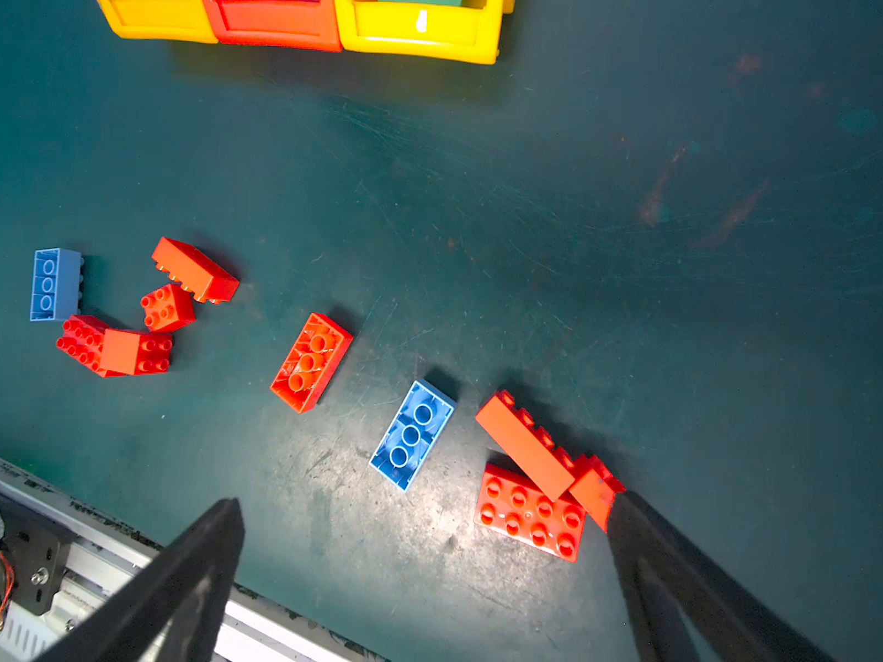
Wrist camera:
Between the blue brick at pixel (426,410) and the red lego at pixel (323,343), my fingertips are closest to the blue brick.
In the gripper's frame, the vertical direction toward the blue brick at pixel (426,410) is down.
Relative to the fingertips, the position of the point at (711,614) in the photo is lower.
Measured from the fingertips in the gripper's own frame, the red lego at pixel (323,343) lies 6.3 cm to the left, 6.2 cm down and 18.2 cm forward.
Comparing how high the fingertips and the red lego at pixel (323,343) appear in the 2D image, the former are lower.
